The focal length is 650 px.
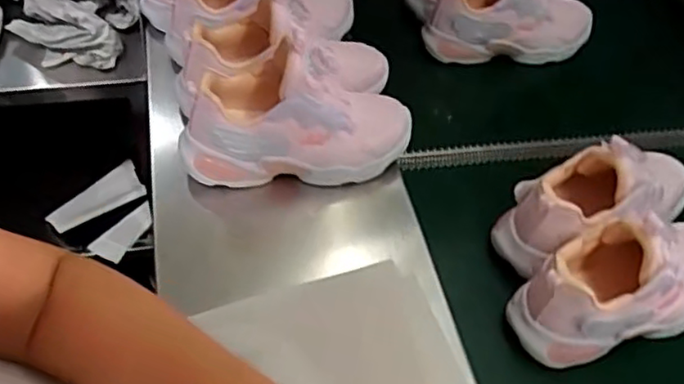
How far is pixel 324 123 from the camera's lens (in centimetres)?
57.4

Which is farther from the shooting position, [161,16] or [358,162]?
[161,16]

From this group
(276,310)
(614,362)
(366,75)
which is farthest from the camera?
(614,362)

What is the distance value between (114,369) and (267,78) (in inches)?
12.26

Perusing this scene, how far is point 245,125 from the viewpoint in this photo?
1.803 feet

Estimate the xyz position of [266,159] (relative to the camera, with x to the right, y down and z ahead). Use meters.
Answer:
(-0.067, -0.029, 0.577)

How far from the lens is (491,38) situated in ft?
2.53

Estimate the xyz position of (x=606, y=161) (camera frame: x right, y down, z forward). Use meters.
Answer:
(0.225, -0.026, 0.572)

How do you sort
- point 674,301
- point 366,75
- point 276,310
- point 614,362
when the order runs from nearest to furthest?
point 276,310
point 674,301
point 366,75
point 614,362

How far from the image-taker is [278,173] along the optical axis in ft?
1.95

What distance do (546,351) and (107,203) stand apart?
0.72 m

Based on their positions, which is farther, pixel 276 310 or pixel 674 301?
pixel 674 301

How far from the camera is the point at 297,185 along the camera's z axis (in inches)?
24.14

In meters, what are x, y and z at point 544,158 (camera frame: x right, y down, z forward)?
(0.214, -0.036, 0.709)

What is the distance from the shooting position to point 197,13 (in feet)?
2.10

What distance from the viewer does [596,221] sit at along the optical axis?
0.55m

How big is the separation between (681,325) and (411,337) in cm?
26.3

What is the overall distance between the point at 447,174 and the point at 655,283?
23.3 centimetres

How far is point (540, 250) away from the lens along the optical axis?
57.4 centimetres

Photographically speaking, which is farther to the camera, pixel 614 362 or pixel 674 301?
pixel 614 362

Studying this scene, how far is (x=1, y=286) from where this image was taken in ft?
1.19

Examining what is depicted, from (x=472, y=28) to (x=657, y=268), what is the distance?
36.4 cm

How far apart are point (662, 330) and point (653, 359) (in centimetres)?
22.5
